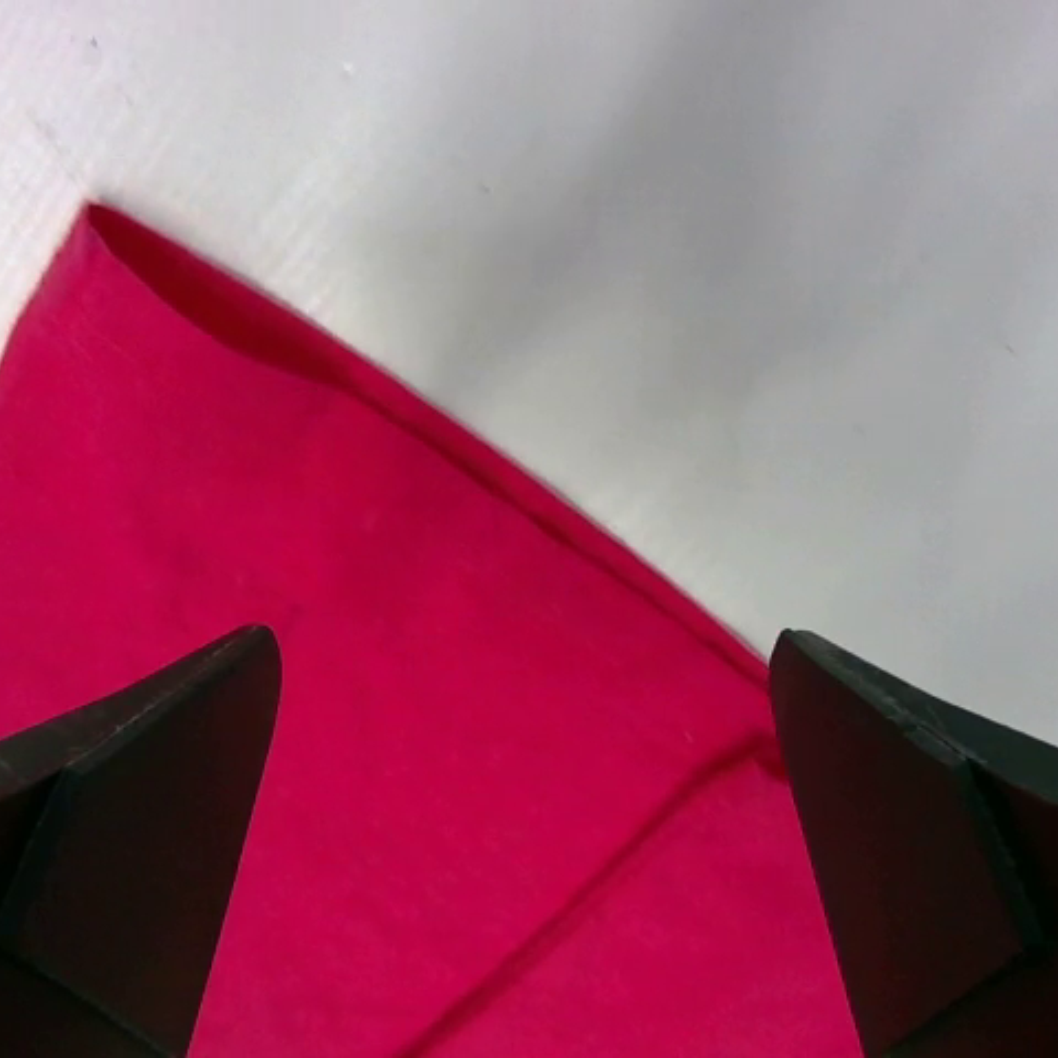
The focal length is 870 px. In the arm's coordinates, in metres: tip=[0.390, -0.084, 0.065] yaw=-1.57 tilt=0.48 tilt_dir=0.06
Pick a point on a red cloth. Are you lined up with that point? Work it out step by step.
Red cloth: pixel (525, 847)
Where the gripper would land: (518, 513)
Gap right in the picture ≈ 0.003 m
Gap up in the picture ≈ -0.098 m
Picture right, in the arm's axes = (cos(yaw), sin(yaw)) = (cos(-1.57), sin(-1.57)) = (0.001, -1.000)
Picture up, in the arm's axes = (-sin(yaw), cos(yaw)) = (1.000, 0.001)
Move = gap right × picture right + gap up × picture up = 0.003 × (0.001, -1.000) + (-0.098) × (1.000, 0.001) = (-0.098, -0.003) m
Target = tip + move = (0.390, -0.084) + (-0.098, -0.003) = (0.292, -0.087) m
Distance to move = √((-0.098)² + (-0.003)²) = 0.098 m
Lined up (within 0.02 m)? 0.098 ≥ 0.02, so no
